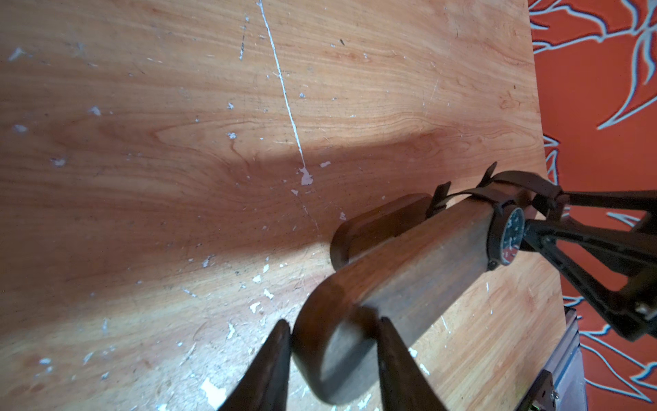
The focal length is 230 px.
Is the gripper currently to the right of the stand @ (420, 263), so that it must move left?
nope
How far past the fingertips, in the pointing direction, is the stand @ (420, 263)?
0.9 inches
